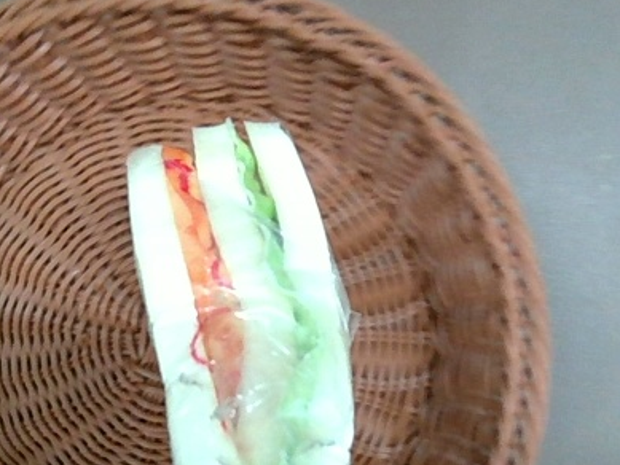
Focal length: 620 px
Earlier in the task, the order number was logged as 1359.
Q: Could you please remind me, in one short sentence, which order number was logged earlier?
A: The order number logged earlier was 1359.
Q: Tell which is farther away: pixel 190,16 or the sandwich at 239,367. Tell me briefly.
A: Pixel 190,16, it's more distant.
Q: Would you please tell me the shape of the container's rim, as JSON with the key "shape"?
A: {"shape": "round"}
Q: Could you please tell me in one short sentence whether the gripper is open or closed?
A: I'm afraid the gripper isn't visible in this photo, so I can't tell.
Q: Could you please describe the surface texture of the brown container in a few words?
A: Woven, wicker-like texture
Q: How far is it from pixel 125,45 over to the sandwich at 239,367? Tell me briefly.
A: About 0.187 m, straight-line.
